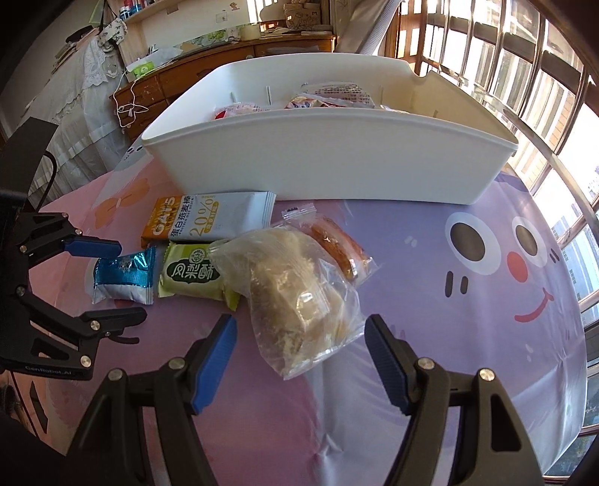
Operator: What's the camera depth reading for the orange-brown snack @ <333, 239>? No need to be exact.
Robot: 6 in
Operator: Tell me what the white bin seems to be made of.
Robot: It seems to be made of plastic.
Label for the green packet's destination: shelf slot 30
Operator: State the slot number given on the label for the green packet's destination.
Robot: Slot 30
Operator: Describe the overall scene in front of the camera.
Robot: Several wrapped snacks lie on a table with a pastel cover printed with cartoon faces, in front of a white bin with more packets inside. Black gripper jaws with blue pads reach in from the edges of the view. A wooden desk stands in the background on the left, and bright windows with railings are on the right.
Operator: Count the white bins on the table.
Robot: There is one white bin.
